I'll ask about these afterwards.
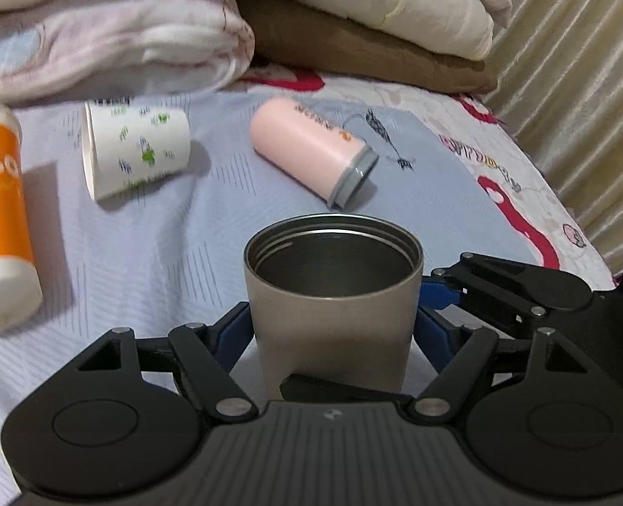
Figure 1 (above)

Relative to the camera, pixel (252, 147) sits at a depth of 12.5 in.
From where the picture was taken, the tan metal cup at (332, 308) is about 4.1 in away.
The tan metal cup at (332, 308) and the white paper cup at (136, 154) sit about 7.3 in from each other.
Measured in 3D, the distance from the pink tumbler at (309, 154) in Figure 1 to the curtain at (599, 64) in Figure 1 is 43.1 in.
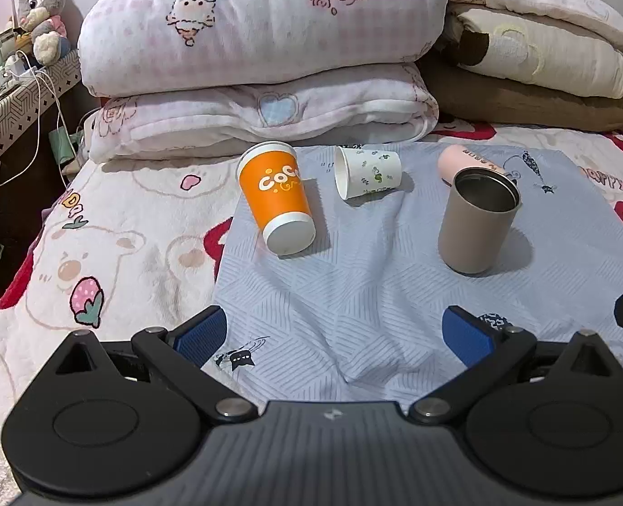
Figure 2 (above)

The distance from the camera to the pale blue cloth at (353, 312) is 13.4 in.
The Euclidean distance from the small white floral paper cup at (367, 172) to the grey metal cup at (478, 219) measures 6.7 in.
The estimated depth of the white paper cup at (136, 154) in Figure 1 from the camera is 8.2 in.
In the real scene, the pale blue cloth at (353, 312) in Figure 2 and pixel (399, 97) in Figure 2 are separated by 14.2 in, point to point.
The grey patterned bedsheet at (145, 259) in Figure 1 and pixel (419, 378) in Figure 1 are 8.2 in apart.
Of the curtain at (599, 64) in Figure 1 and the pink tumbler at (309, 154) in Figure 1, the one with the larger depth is the curtain.
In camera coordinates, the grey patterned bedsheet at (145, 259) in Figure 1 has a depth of 8.2 in.
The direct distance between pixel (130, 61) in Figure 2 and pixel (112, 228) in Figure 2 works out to 10.4 in.
